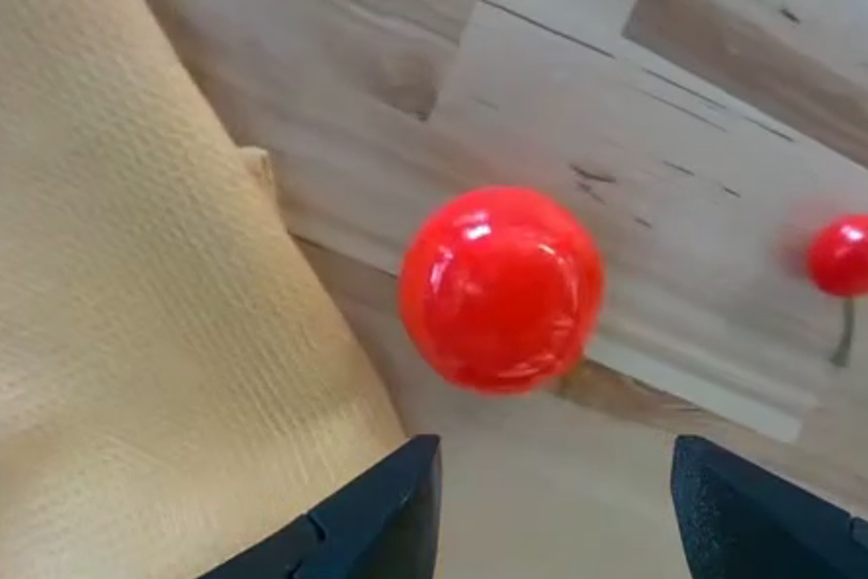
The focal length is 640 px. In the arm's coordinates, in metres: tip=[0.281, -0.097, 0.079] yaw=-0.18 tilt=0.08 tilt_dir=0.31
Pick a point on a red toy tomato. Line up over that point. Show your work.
Red toy tomato: pixel (501, 288)
Spot straight below the gripper: (537, 372)
Gap right in the picture ≈ -0.009 m
Gap up in the picture ≈ 0.021 m
Picture right, in the arm's axes = (cos(yaw), sin(yaw)) = (cos(-0.18), sin(-0.18)) = (0.984, -0.179)
Picture up, in the arm's axes = (-sin(yaw), cos(yaw)) = (0.179, 0.984)
Move = gap right · picture right + gap up · picture up = -0.009 · (0.984, -0.179) + 0.021 · (0.179, 0.984) = (-0.005, 0.022) m
Goal = tip + move = (0.281, -0.097) + (-0.005, 0.022) = (0.276, -0.075) m
Length of the move = √((-0.005)² + 0.022²) = 0.023 m
Lined up to begin with (within 0.02 m)? 0.023 ≥ 0.02, so no
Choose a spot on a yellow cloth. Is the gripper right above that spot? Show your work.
Yellow cloth: pixel (57, 294)
Spot straight below the gripper: (537, 372)
Gap right in the picture ≈ -0.127 m
Gap up in the picture ≈ 0.018 m
Picture right, in the arm's axes = (cos(yaw), sin(yaw)) = (cos(-0.18), sin(-0.18)) = (0.984, -0.179)
Picture up, in the arm's axes = (-sin(yaw), cos(yaw)) = (0.179, 0.984)
Move = gap right · picture right + gap up · picture up = -0.127 · (0.984, -0.179) + 0.018 · (0.179, 0.984) = (-0.122, 0.040) m
Goal = tip + move = (0.281, -0.097) + (-0.122, 0.040) = (0.159, -0.057) m
Length of the move = √((-0.122)² + 0.040²) = 0.128 m
Lined up (within 0.02 m)? 0.128 ≥ 0.02, so no
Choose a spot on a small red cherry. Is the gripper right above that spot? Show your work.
Small red cherry: pixel (853, 255)
Spot straight below the gripper: (537, 372)
Gap right in the picture ≈ 0.092 m
Gap up in the picture ≈ 0.024 m
Picture right, in the arm's axes = (cos(yaw), sin(yaw)) = (cos(-0.18), sin(-0.18)) = (0.984, -0.179)
Picture up, in the arm's axes = (-sin(yaw), cos(yaw)) = (0.179, 0.984)
Move = gap right · picture right + gap up · picture up = 0.092 · (0.984, -0.179) + 0.024 · (0.179, 0.984) = (0.095, 0.007) m
Goal = tip + move = (0.281, -0.097) + (0.095, 0.007) = (0.376, -0.090) m
Length of the move = √(0.095² + 0.007²) = 0.095 m
Lined up (within 0.02 m)? 0.095 ≥ 0.02, so no
